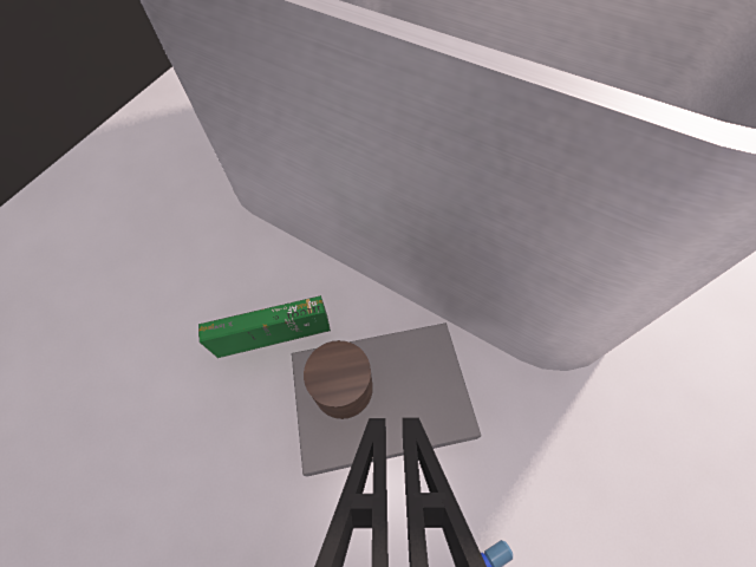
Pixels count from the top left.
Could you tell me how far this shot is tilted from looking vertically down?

approx. 29°

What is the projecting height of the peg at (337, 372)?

approx. 25 millimeters

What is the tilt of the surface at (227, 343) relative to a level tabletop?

approx. 90°

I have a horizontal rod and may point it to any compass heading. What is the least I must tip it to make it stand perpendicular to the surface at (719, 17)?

approx. 0°

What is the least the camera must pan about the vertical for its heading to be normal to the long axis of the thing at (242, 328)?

approx. 14°

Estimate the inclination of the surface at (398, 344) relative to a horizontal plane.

approx. 0°

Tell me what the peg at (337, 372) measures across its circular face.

approx. 26 millimeters

